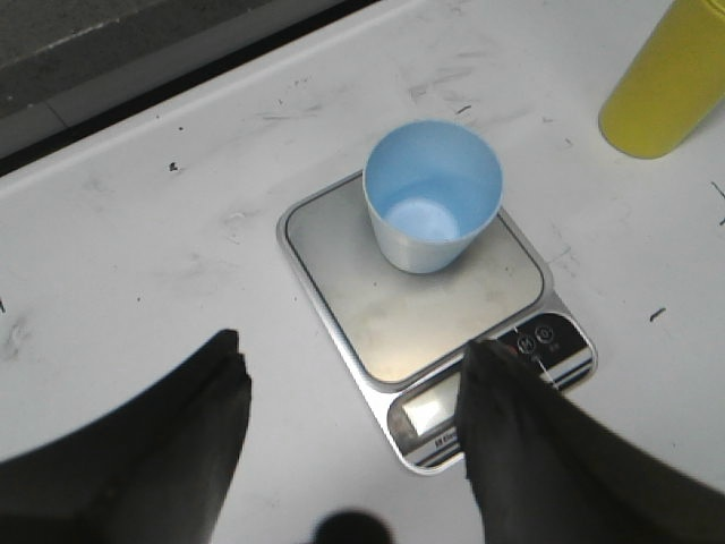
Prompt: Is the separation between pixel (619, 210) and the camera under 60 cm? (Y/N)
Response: Y

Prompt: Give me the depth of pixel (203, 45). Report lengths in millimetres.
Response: 443 mm

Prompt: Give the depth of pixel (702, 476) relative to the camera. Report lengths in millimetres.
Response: 351 mm

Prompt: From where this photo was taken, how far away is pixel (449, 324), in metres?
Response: 0.351 m

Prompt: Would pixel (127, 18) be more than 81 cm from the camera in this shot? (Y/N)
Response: N

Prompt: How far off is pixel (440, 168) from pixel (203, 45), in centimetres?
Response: 23.2 cm

